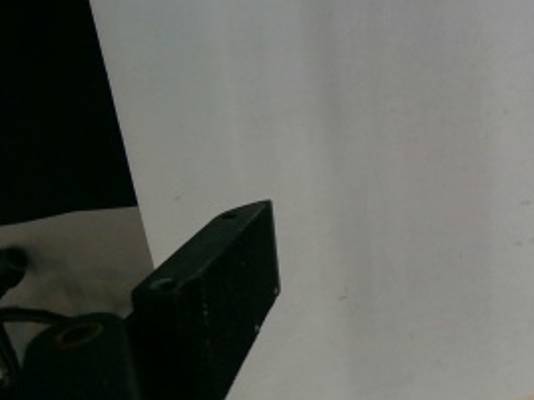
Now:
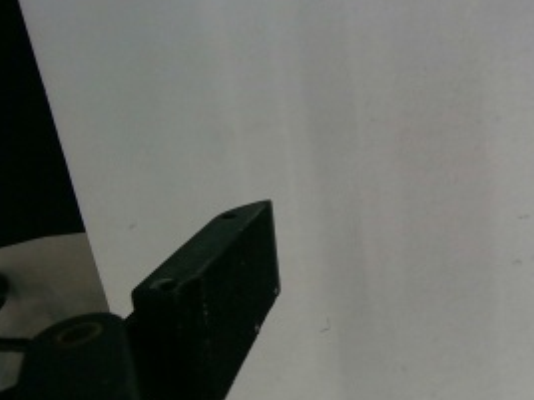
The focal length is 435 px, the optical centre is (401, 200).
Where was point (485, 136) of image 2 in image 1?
[493, 128]
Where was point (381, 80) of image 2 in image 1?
[402, 75]
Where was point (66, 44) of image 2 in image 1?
[127, 35]
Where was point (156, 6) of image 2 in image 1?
[206, 4]
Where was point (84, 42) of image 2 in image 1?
[143, 34]
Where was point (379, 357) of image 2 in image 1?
[391, 324]
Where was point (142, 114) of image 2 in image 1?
[190, 99]
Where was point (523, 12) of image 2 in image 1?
[531, 17]
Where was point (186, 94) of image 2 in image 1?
[229, 82]
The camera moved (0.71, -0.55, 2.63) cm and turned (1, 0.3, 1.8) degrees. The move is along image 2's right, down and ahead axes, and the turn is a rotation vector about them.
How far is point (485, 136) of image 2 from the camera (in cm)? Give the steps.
Same point in image 1: (493, 128)
Lens distortion: small
With the camera's turn undone = (493, 128) rotated by (-1, -0.3, -1.8) degrees = (488, 133)
Shift in x = 488 - 485 = 3 px, too small to triangulate
Estimated depth ~ 24.0 cm
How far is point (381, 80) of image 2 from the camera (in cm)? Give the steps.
Same point in image 1: (402, 75)
Lens distortion: small
With the camera's turn undone = (402, 75) rotated by (-1, -0.3, -1.8) degrees = (396, 83)
Shift in x = 396 - 381 = 15 px
Pixels from centre = 396 - 401 = -5 px
Depth = (focal length * move right - pixels from centre * move ahead) / shift = (435 * 0.71 - (-5) * 2.63) / 15 = (308.85 - (-13.15)) / 15 = 322 / 15 = 21.5 cm
